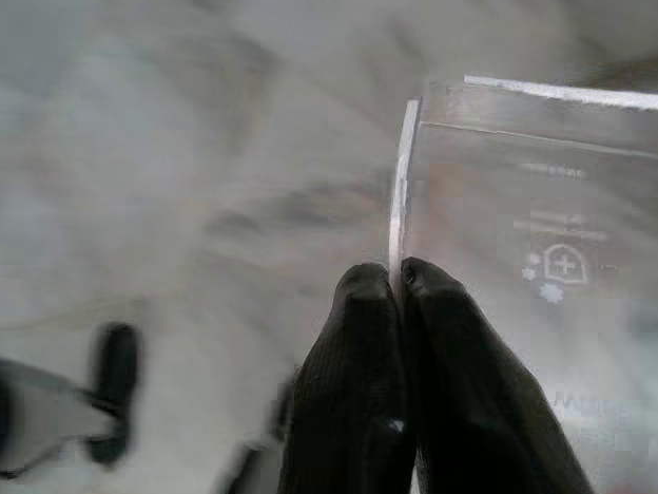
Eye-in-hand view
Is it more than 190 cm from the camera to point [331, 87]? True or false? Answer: False.
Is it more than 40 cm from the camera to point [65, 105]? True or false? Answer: True.
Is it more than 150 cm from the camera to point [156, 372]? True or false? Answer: False.
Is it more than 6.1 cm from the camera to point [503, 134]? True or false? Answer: True.
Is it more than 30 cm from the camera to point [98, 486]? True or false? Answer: True.
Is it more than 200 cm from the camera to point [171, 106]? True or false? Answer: False.
